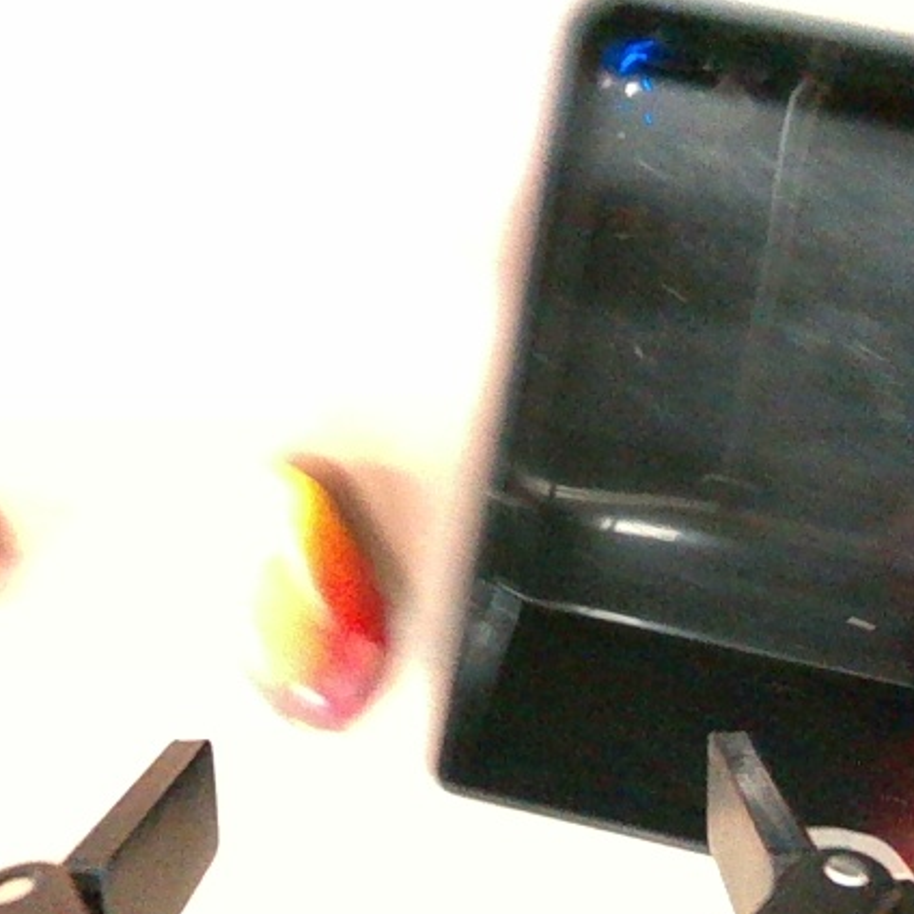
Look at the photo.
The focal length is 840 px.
The box at (535, 430): how far above or below the gripper axis, as the wrist camera sees it in cm?
up: 5.1 cm
Left or right of the claw is the elongated red-yellow fruit at (317, 591)?
left
What is the lateral distance, with direction, from the gripper tips to the box at (535, 430) in cm?
right: 1.6 cm
